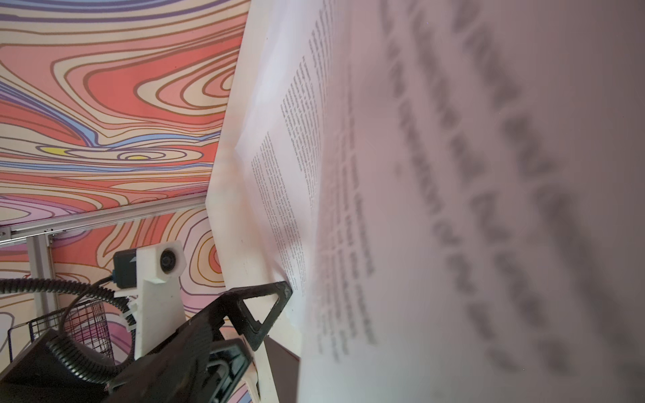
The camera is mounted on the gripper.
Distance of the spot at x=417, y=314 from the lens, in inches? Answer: Around 3.8 inches
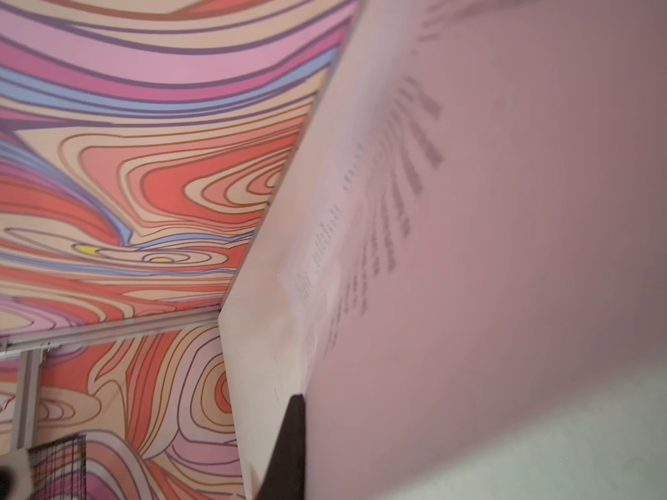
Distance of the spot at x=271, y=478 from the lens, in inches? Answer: Around 2.4 inches
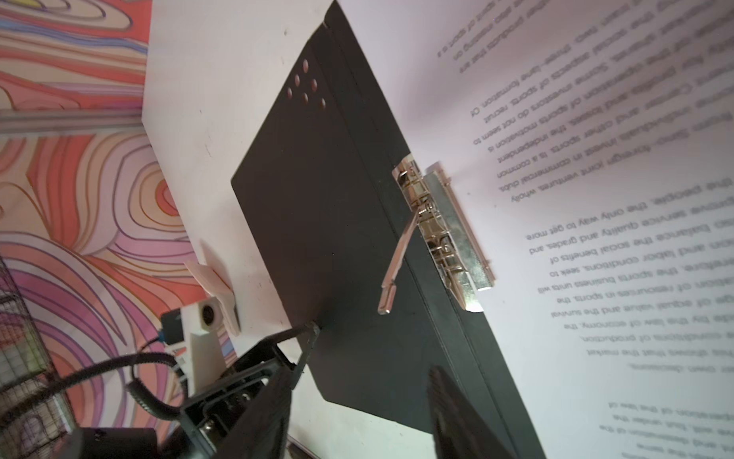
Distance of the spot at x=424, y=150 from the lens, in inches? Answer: Around 6.3 inches
